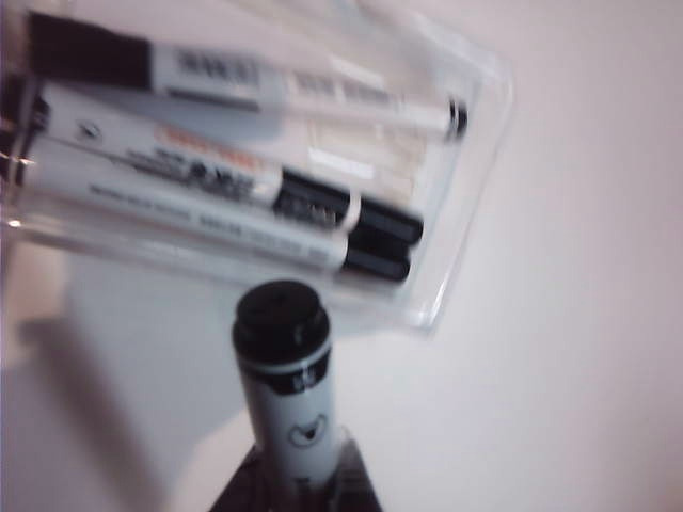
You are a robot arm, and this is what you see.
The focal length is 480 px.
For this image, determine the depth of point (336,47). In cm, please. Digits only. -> 17.5
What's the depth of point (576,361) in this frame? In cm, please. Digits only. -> 28.5
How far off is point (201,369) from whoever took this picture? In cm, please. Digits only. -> 18.6
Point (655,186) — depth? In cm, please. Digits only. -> 27.1
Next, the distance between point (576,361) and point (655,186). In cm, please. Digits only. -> 10.8
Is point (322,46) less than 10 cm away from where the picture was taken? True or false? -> False
